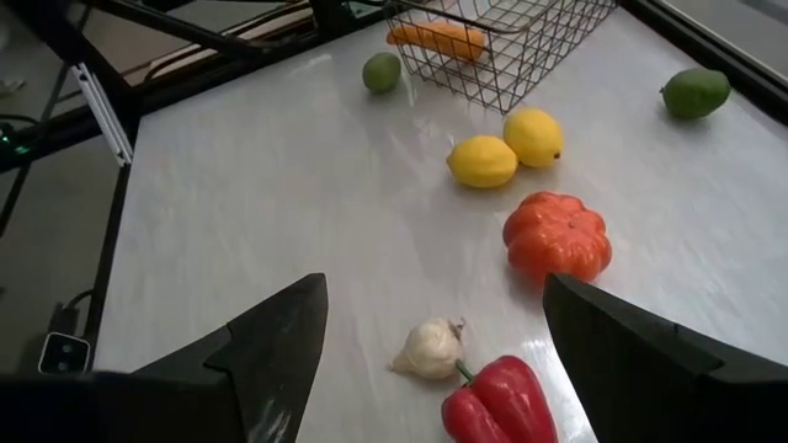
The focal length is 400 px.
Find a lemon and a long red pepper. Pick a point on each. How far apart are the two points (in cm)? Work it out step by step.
Lemon: at (483, 160), depth: about 38.7 cm
Long red pepper: at (496, 412), depth: about 25.1 cm
Offset in the image plane: about 18.2 cm
Depth offset = 38.7 - 25.1 = 13.6 cm
Distance = sqrt(offset in the image plane^2 + depth offset^2) = sqrt(18.2^2 + 13.6^2) = 22.7 cm
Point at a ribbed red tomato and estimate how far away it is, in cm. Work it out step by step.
Position in the image: (557, 241)
Edge pixels: (505, 242), (604, 232)
Span in the image = sqrt((604 - 505)^2 + (242 - 232)^2) = 100 px
True span: about 7.4 cm
Distance from the camera = focal length * true span / span in the image = 400 * 7.4 / 100 = 29.6 cm
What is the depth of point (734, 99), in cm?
41.0
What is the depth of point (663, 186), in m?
0.374
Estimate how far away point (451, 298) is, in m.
0.361
